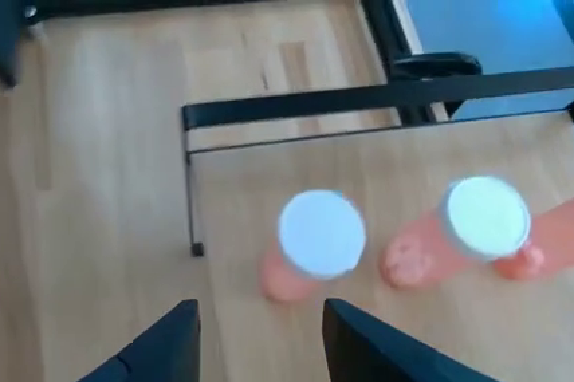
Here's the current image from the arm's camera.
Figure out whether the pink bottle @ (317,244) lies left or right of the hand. Right.
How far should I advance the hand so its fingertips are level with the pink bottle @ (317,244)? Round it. About 2 centimetres.
